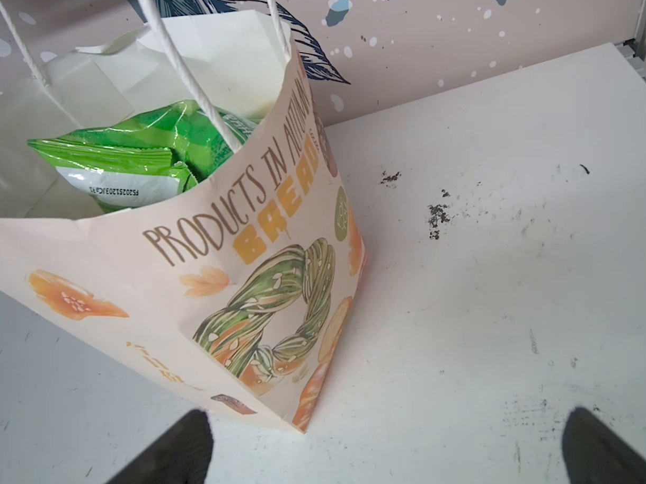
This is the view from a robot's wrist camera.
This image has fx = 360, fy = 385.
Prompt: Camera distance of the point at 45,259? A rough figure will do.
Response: 191 millimetres

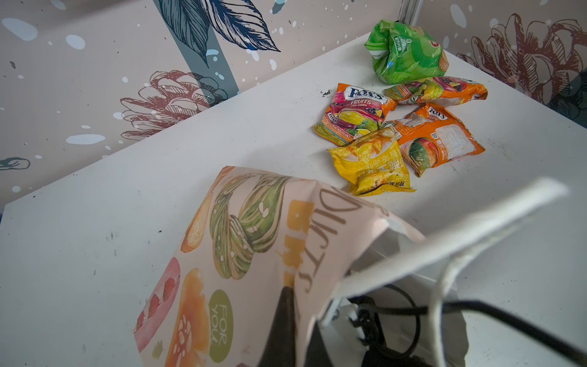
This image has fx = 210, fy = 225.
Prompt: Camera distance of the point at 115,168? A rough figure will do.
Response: 482 millimetres

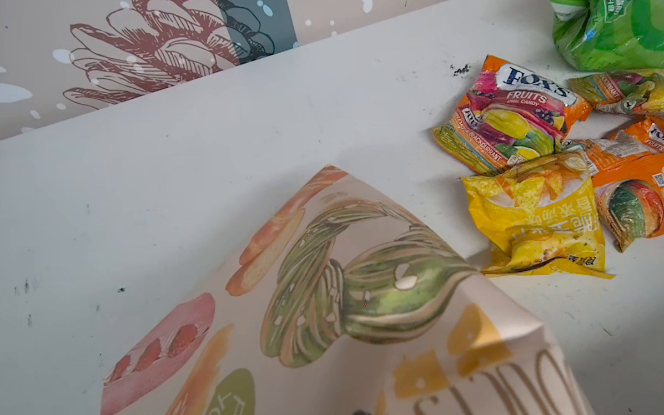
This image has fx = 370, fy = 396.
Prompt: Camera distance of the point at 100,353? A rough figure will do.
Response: 360 millimetres

